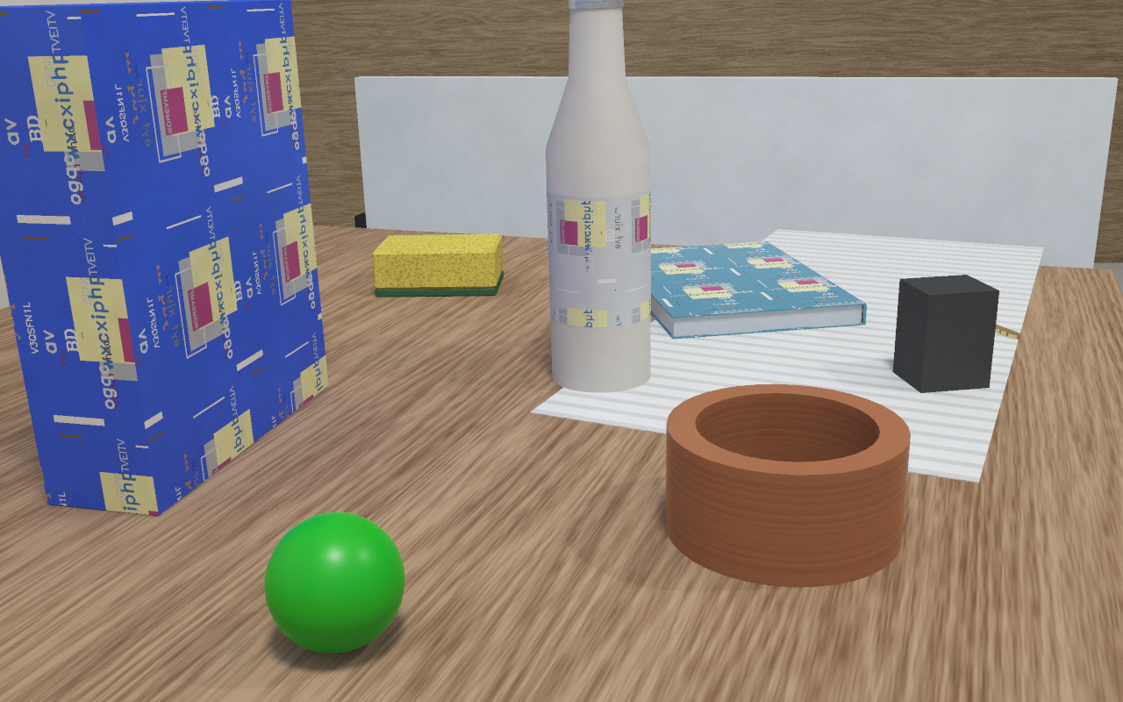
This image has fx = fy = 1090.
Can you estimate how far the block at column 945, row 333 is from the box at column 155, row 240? 41.8 cm
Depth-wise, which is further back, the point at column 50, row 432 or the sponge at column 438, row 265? the sponge at column 438, row 265
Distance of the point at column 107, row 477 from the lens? 49.8 cm
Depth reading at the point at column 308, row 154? 421.7 cm
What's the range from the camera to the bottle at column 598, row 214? 60.2 cm
